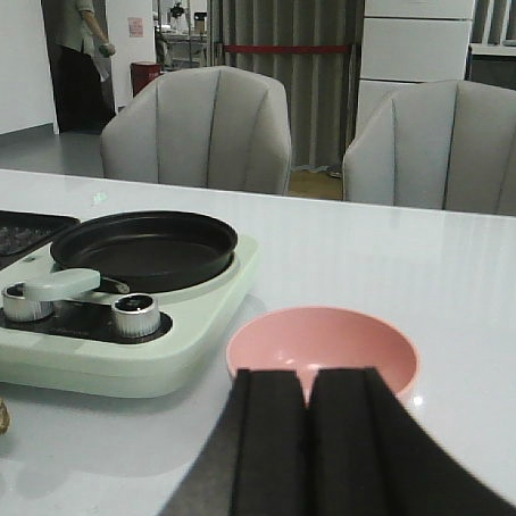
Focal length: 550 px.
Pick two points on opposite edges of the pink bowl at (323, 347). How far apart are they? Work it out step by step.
Real span ≈ 13.1 cm
Opposite edges: (226, 354), (417, 354)
Span in the image = 417 - 226 = 191 px
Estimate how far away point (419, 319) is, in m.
0.549
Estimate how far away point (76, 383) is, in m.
0.387
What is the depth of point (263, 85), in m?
1.355
